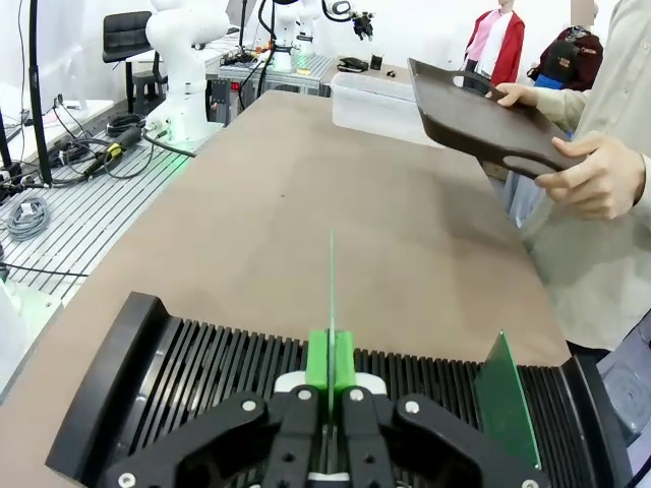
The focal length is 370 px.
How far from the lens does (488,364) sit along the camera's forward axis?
0.926 feet

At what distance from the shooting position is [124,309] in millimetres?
283

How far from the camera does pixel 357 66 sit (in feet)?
7.061

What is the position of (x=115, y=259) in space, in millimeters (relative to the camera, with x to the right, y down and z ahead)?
(-256, 5, 393)

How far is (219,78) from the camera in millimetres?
1865

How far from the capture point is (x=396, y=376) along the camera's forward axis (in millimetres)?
308

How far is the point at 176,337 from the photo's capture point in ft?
0.999

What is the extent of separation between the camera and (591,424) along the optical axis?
25.9 centimetres

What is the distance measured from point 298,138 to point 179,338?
0.555m

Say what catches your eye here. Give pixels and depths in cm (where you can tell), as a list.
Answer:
- green circuit board (332, 296)
- black slotted rack (203, 372): 27.8 cm

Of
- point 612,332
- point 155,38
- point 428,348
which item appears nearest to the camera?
point 428,348

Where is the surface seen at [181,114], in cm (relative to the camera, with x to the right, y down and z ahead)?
(-39.8, -39.2, 90.2)

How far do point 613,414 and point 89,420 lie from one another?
462 mm

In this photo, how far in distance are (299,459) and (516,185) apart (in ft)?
8.391

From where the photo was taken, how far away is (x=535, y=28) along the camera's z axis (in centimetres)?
243.2

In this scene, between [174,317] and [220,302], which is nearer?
[174,317]

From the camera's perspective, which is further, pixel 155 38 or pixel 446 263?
pixel 155 38

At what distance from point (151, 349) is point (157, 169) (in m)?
0.689
